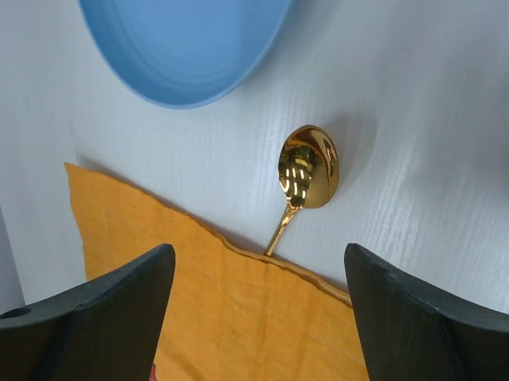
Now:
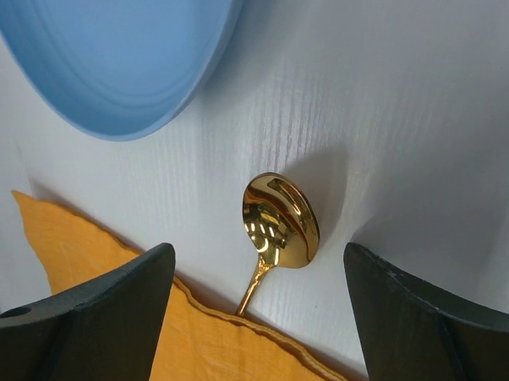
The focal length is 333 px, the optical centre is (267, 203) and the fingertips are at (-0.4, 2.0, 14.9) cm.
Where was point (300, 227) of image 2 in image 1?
[327, 166]
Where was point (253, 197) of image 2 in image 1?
[293, 143]
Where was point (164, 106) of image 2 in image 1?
[216, 86]
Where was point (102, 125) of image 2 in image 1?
[161, 96]
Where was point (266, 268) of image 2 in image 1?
[293, 210]
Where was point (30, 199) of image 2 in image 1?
[79, 170]
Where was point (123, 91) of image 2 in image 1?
[181, 73]
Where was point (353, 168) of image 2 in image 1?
[382, 122]
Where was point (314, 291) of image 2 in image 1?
[332, 225]
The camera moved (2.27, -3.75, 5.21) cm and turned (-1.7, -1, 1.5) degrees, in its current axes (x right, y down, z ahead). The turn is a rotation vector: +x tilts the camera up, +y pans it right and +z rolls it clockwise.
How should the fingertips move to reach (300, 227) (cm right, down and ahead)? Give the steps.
Match in image 1: (327, 166)
Lens distortion: small
With the camera's turn undone = (327, 166) rotated by (1.7, 1, -1.5) degrees = (332, 154)
Shift in y = 154 − 227 = -73 px
Pixels from centre = 154 − 203 = -49 px
Depth = (focal length × move down − pixels from centre × move ahead) / shift = (333 × (-3.75) − (-49) × 5.21) / (-73) = (-1248.75 − (-255.29)) / (-73) = -993.46 / (-73) = 13.6 cm
Right of the camera = (x − centre x) × depth / focal length = (300 − 267) × 13.6 / 333 = 1.3 cm
Down from the camera = (y − centre y) × depth / focal length = (227 − 203) × 13.6 / 333 = 1.0 cm
Offset = (right, down, depth) − fingertips = (1.3, 1.0, 13.6) − (-0.4, 2.0, 14.9) = (1.7, -1.0, -1.3) cm
Between the fingers? maybe
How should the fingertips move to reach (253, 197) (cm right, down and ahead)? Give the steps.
Match in image 1: (293, 143)
Lens distortion: small
With the camera's turn undone = (293, 143) rotated by (1.7, 1, -1.5) degrees = (297, 132)
Shift in y = 132 − 197 = -65 px
Pixels from centre = 132 − 203 = -71 px
Depth = (focal length × move down − pixels from centre × move ahead) / shift = (333 × (-3.75) − (-71) × 5.21) / (-65) = (-1248.75 − (-369.91)) / (-65) = -878.84 / (-65) = 13.5 cm
Right of the camera = (x − centre x) × depth / focal length = (253 − 267) × 13.5 / 333 = -0.6 cm
Down from the camera = (y − centre y) × depth / focal length = (197 − 203) × 13.5 / 333 = -0.2 cm
Offset = (right, down, depth) − fingertips = (-0.6, -0.2, 13.5) − (-0.4, 2.0, 14.9) = (-0.2, -2.2, -1.4) cm
Between the fingers? no
